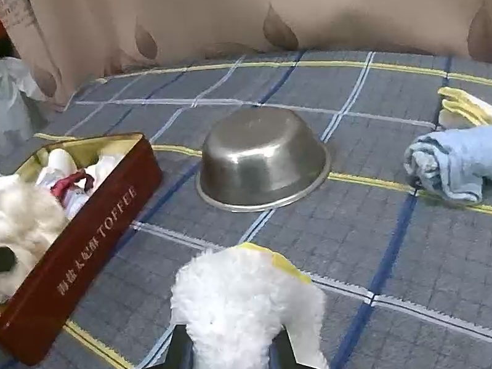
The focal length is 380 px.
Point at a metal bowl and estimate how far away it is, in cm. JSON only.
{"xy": [264, 159], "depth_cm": 29.7}
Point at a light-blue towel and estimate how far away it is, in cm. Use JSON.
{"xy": [449, 161], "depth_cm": 22.6}
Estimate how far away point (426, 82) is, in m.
0.373
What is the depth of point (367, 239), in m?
0.250
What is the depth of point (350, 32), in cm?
43.2
